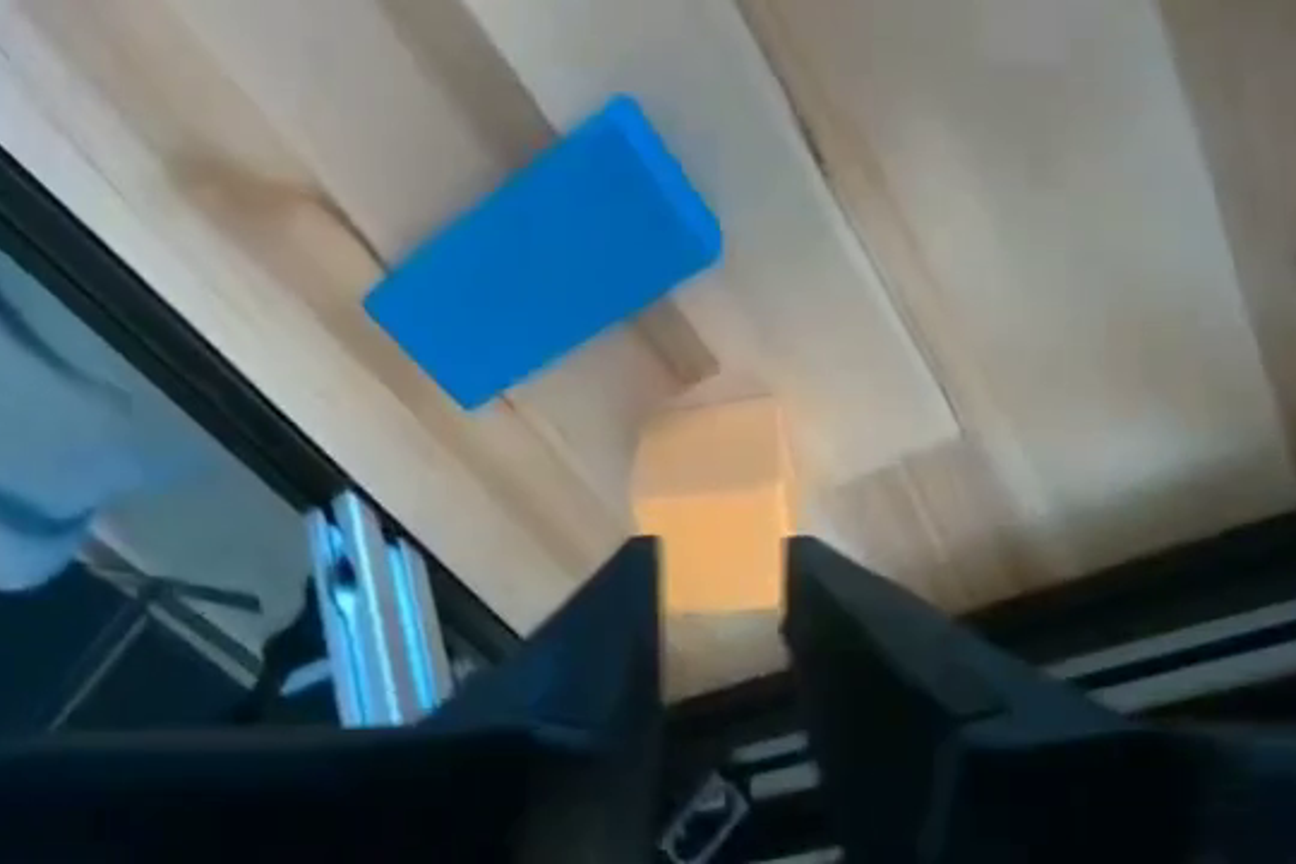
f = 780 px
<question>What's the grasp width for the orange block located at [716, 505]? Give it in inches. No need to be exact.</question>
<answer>1 inch.</answer>
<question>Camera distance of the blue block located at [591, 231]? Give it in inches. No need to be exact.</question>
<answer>5 inches.</answer>
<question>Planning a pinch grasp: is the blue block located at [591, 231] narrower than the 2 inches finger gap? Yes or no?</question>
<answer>Yes.</answer>
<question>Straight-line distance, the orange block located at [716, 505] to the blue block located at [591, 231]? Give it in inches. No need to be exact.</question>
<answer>2 inches.</answer>
